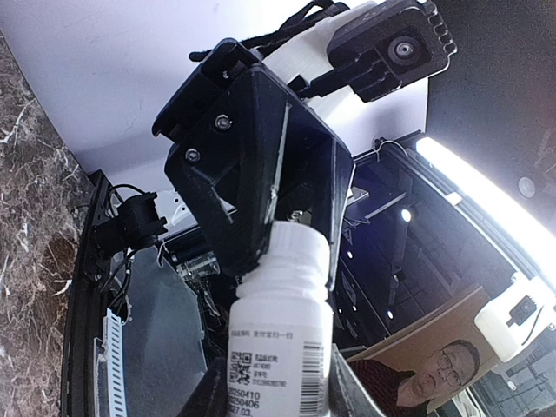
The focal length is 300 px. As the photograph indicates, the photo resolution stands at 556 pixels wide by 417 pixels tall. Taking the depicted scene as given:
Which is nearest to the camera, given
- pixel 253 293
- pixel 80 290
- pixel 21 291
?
pixel 253 293

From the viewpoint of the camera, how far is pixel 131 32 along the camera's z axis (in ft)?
1.567

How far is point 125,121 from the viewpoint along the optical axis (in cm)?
58.7

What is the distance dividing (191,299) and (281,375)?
3.002 ft

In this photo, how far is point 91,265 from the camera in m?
0.436

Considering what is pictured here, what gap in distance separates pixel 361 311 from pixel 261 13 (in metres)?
5.484

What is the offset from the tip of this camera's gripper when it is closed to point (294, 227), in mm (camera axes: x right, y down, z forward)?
(5, -49, 0)

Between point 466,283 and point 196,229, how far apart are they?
3211 mm

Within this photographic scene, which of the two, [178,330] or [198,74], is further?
[178,330]

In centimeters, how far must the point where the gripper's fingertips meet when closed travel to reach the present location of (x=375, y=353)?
231.8

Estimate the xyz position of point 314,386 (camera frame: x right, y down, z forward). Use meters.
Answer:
(0.012, 0.047, 0.070)

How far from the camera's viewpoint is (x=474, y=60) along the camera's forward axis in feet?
6.072

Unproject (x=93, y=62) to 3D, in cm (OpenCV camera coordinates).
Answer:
(-36.2, -29.9, 48.3)

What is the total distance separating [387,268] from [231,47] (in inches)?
197.34

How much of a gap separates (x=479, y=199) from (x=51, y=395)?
802 mm

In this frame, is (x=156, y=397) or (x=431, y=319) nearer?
(x=156, y=397)

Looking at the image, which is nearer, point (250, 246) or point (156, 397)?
point (250, 246)

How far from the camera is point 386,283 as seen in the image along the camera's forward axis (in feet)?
15.483

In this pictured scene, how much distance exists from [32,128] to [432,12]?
567 millimetres

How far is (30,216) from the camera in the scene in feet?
1.085

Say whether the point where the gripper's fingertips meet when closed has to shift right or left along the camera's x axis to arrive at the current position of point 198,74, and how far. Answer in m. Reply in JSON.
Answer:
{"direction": "left", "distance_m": 0.036}

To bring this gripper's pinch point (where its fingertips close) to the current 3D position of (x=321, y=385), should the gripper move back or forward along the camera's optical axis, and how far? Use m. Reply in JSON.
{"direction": "back", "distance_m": 0.021}

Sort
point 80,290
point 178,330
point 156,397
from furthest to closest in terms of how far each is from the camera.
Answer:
point 178,330, point 156,397, point 80,290

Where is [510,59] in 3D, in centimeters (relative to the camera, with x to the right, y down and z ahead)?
(178.3, -111.5, 151.5)

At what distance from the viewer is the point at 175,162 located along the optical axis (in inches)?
5.17

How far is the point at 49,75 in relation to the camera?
1.494 ft

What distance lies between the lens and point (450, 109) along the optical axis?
232.6cm
